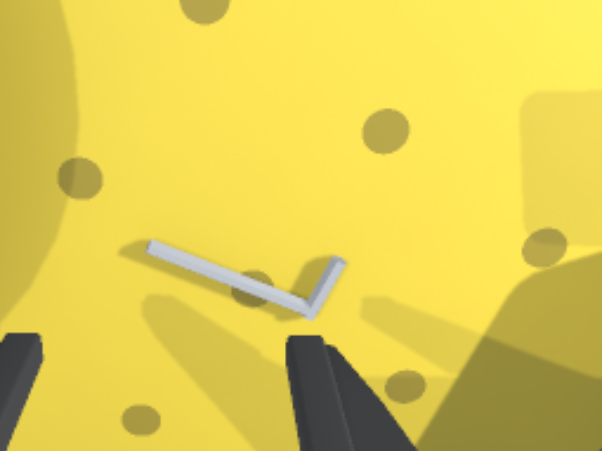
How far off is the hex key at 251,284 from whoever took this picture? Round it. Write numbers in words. seventeen centimetres
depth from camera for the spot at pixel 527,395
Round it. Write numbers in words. twenty centimetres
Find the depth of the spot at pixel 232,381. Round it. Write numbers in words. nineteen centimetres
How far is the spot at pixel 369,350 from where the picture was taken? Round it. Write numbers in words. nineteen centimetres
